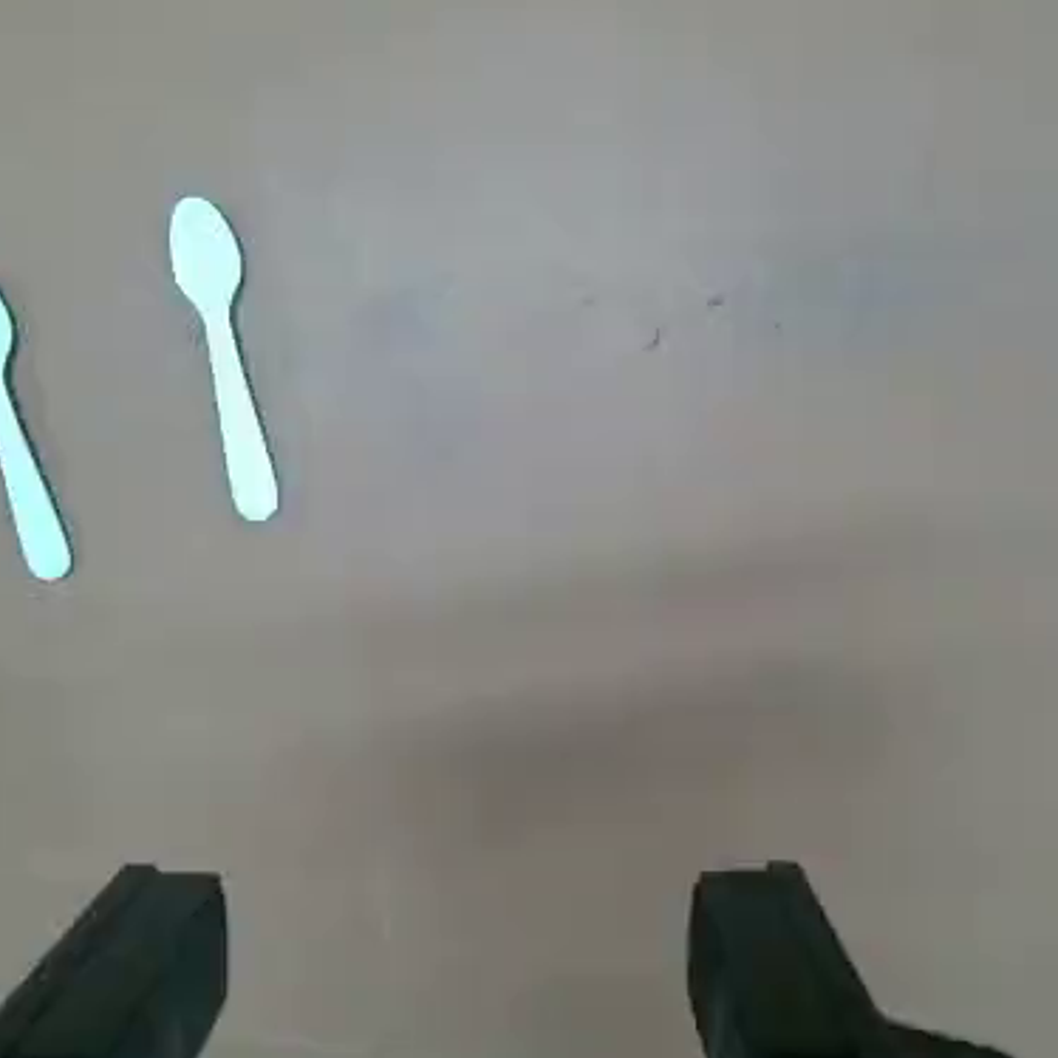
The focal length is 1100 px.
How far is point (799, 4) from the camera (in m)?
0.516
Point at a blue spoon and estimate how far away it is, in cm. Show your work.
Location: (222, 357)
Opposite edges: (197, 199), (248, 518)
Apparent size = √((248 - 197)² + (518 - 199)²) = 323 px
True size ≈ 15.7 cm
Distance = focal length × true size / apparent size = 1100 × 15.7 / 323 = 53.5 cm
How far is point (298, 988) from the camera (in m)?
0.581
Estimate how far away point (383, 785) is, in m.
0.566
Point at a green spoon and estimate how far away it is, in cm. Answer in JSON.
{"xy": [4, 420], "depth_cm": 54.1}
